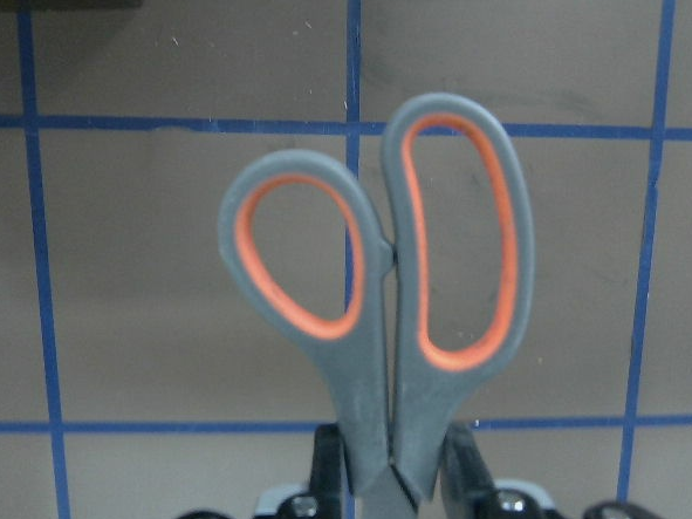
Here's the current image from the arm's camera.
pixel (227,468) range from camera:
0.451 meters
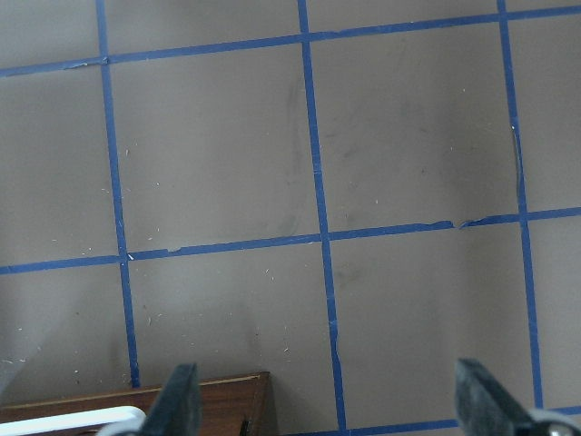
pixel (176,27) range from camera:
0.502 meters
